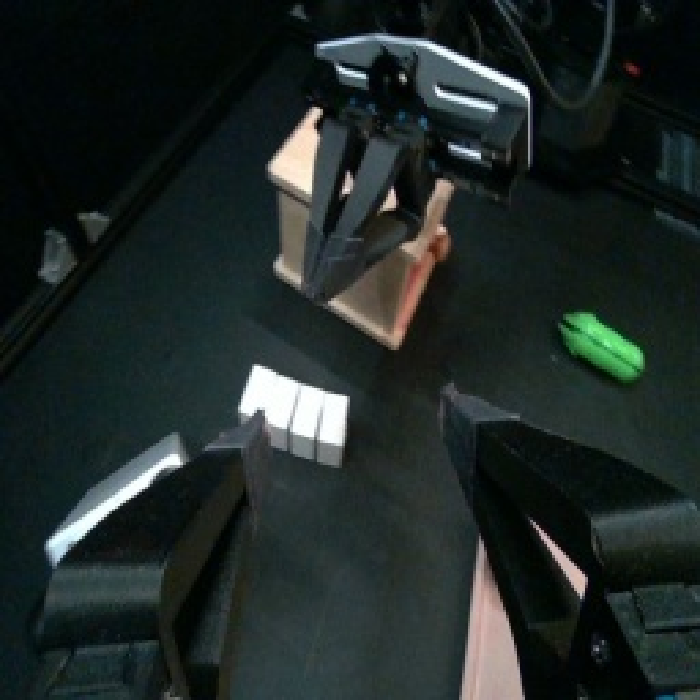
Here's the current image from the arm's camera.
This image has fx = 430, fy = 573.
What's the camera depth reading for the holder at x=293, y=416?

36.4 centimetres.

Do you think the spot at x=433, y=381 or the spot at x=176, y=203 is closer to the camera?

The spot at x=433, y=381.

please estimate depth for the spot at x=668, y=206

56.2 centimetres.

